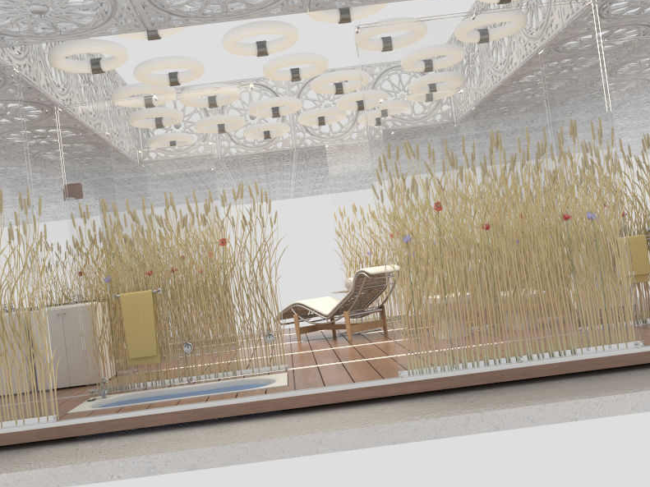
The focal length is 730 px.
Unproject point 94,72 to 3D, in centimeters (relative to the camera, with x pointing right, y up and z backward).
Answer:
(-220, 163, -689)

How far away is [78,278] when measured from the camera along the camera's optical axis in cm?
643

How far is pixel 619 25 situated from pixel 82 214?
529 cm

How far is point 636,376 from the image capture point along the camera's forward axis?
17.1ft

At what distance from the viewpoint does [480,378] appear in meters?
5.35

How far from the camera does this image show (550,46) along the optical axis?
546cm

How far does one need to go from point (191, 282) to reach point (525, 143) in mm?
3068

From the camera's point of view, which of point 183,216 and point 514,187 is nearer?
point 514,187

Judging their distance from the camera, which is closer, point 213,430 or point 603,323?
point 213,430

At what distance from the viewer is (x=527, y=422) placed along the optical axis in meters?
4.66

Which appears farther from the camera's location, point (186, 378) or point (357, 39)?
point (186, 378)

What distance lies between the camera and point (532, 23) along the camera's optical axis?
17.9 feet

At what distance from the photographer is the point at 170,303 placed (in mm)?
6461

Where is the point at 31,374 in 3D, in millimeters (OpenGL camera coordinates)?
(-2109, -945, -5150)

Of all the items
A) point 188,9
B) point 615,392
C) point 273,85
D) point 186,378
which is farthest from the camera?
point 273,85

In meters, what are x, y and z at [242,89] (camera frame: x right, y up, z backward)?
(-0.74, 1.40, -6.58)

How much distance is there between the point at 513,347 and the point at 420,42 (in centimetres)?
234

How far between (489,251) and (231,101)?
2724 mm

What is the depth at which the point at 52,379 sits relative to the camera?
5.23 meters

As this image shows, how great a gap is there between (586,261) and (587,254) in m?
0.05

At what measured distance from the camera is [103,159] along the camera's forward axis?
6.48 metres

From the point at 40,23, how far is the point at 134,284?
2320 mm

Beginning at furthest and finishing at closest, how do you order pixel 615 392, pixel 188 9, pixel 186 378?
1. pixel 186 378
2. pixel 188 9
3. pixel 615 392
